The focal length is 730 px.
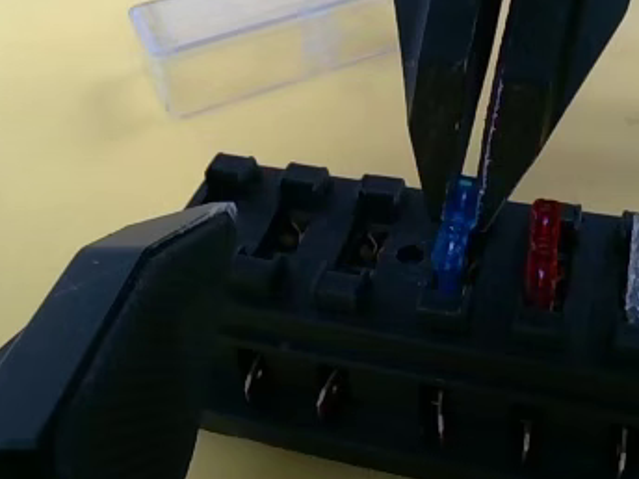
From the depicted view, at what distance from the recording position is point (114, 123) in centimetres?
21.7

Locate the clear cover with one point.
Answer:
(268,21)

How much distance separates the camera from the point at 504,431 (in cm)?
11.9

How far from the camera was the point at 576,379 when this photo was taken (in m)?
0.11

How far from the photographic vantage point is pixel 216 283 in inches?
3.81

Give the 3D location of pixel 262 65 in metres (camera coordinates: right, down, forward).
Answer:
(-0.018, -0.054, 0.227)

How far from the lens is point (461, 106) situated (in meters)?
0.10

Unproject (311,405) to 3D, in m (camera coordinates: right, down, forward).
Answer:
(-0.001, 0.028, 0.130)

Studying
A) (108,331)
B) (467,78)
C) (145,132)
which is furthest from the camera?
(145,132)

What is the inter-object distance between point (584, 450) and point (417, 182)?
0.08 metres

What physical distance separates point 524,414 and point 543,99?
5.0 cm

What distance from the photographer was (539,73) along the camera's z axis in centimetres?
9.6

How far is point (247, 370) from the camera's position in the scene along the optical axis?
0.13 meters

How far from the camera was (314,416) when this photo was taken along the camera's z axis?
0.422ft

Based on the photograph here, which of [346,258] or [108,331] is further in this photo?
[346,258]
